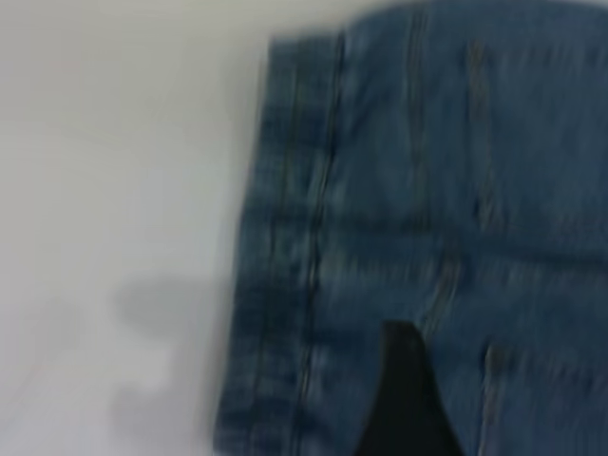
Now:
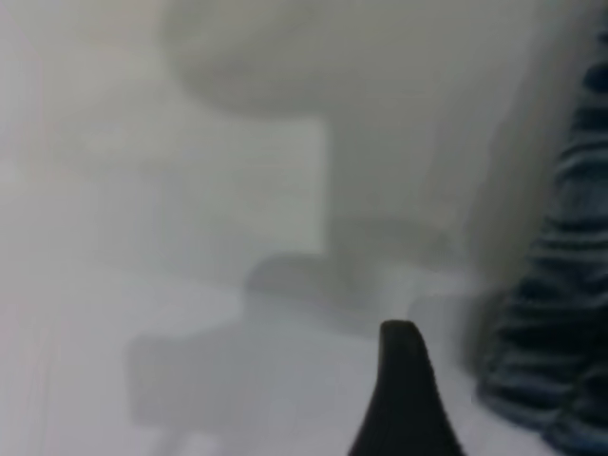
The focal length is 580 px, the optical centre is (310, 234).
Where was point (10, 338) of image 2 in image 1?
out of view
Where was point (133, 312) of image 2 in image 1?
[59, 429]
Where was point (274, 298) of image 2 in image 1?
[130, 415]
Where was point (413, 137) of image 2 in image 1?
[192, 331]
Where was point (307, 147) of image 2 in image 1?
[144, 340]
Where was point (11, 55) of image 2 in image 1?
[10, 311]
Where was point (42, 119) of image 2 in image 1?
[22, 338]
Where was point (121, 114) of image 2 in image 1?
[59, 332]
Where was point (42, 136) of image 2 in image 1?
[21, 345]
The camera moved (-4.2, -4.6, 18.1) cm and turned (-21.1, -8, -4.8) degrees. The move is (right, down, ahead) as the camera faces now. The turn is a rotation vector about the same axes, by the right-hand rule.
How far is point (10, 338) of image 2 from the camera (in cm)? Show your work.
Match in image 1: out of view, so can't triangulate
Depth ≈ 14.7 cm
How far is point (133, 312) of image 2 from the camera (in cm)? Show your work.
Match in image 1: (59, 429)
Lens distortion: small
With the camera's turn undone = (59, 429) rotated by (21.1, 8, 4.8) degrees = (154, 188)
Shift in y = 188 − 312 = -124 px
Pixels from centre = 188 − 234 = -46 px
Depth = (focal length × move down − pixels from centre × move ahead) ÷ shift = (580 × (-4.6) − (-46) × 18.1) ÷ (-124) = (-2668 − (-832.6)) ÷ (-124) = -1835.4 ÷ (-124) = 14.8 cm
